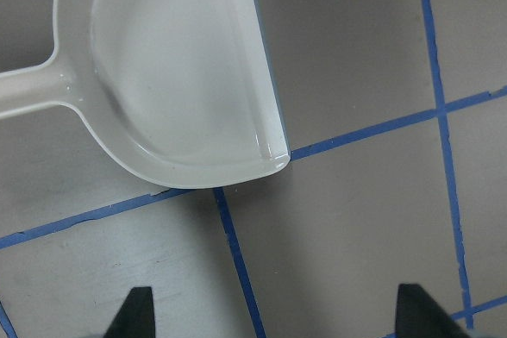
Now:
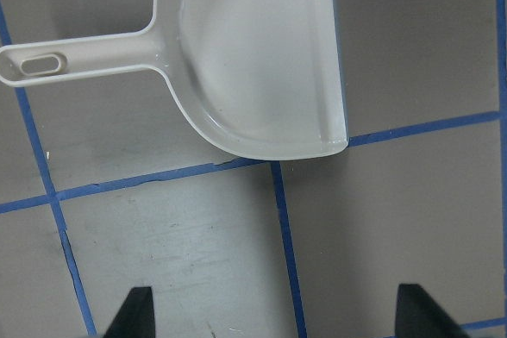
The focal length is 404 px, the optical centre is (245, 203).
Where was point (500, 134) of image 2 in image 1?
[439, 131]
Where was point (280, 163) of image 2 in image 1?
[223, 187]
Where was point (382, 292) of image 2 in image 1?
[343, 304]
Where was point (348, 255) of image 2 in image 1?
[304, 271]
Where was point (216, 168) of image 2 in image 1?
[154, 199]
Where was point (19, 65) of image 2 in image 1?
out of view
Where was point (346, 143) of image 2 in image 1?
[288, 158]
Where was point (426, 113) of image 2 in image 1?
[365, 118]
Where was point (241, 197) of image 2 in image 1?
[185, 226]
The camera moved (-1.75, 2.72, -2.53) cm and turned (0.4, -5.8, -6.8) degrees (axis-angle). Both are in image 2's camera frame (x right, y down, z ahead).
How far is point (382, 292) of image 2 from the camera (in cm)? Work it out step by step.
Match in image 1: (343, 304)
Lens distortion: small
Corrected for the turn = (343, 304) rotated by (-0.4, 5.8, 6.8) degrees = (374, 324)
Shift in y = 324 - 292 = 32 px
Pixels from centre = 324 - 203 = 121 px
Depth = (focal length * move down - pixels from centre * move ahead) / shift = (404 * 2.72 - 121 * (-2.53)) / 32 = (1098.88 - (-306.13)) / 32 = 1405.01 / 32 = 43.9 cm
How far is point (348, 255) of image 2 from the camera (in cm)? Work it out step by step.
Match in image 1: (304, 271)
Lens distortion: small
Corrected for the turn = (304, 271) rotated by (-0.4, 5.8, 6.8) degrees = (338, 284)
Shift in y = 284 - 255 = 29 px
Pixels from centre = 284 - 203 = 81 px
Depth = (focal length * move down - pixels from centre * move ahead) / shift = (404 * 2.72 - 81 * (-2.53)) / 29 = (1098.88 - (-204.93)) / 29 = 1303.81 / 29 = 45.0 cm
